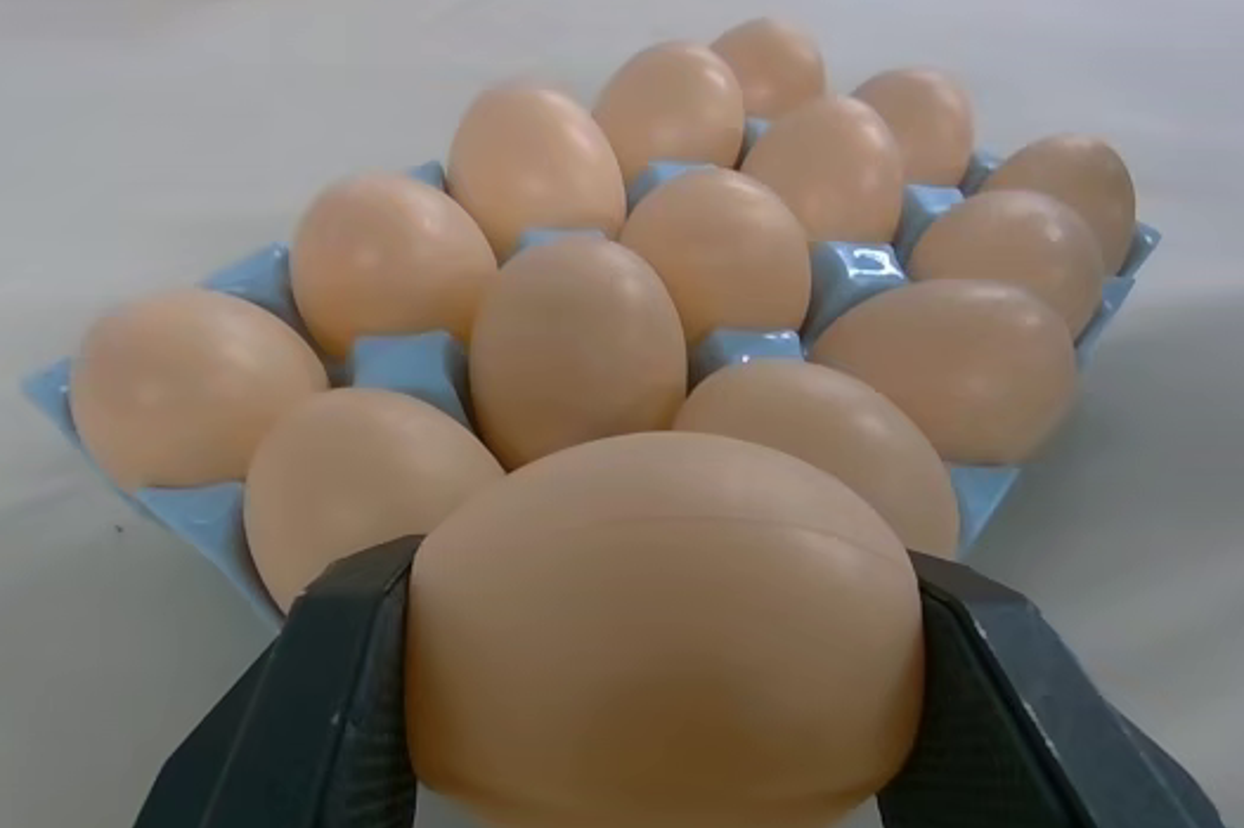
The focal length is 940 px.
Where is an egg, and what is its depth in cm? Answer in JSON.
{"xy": [663, 642], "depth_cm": 7.6}
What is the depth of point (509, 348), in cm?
15.7
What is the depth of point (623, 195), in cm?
21.4
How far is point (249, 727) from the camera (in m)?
0.066
